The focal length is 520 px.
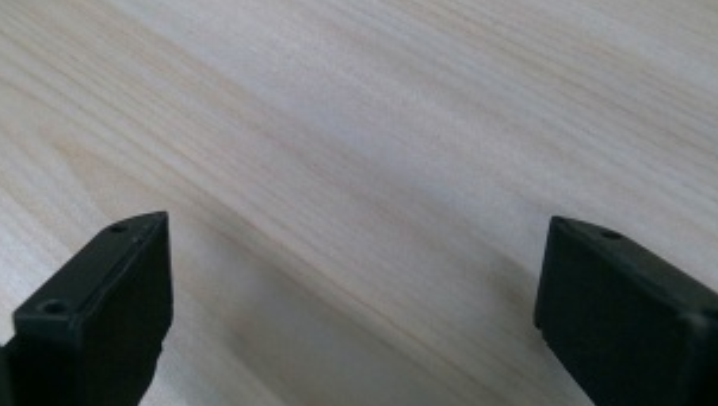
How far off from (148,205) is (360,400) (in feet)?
0.22

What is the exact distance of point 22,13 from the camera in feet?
0.44

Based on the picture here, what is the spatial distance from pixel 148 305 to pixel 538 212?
0.277ft

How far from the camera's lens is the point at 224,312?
115mm

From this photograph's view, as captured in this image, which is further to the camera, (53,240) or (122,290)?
(53,240)

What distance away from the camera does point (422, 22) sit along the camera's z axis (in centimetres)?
13.0

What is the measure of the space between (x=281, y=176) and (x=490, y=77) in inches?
2.17

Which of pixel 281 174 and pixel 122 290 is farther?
pixel 281 174

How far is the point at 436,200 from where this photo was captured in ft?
0.40

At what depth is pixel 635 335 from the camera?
0.238ft

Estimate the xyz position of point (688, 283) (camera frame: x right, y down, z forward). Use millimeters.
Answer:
(43, 11, 72)

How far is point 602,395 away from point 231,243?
0.08 m

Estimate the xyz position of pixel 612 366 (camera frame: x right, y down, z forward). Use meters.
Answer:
(0.036, 0.023, 0.078)

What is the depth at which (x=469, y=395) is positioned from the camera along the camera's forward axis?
11.1 cm

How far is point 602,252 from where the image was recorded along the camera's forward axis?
0.08 m

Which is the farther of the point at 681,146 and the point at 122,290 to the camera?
the point at 681,146

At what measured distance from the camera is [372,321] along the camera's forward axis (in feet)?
0.38

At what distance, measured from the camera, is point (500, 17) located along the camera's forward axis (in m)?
0.13

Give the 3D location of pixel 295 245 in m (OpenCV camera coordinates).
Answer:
(-0.015, 0.010, 0.119)
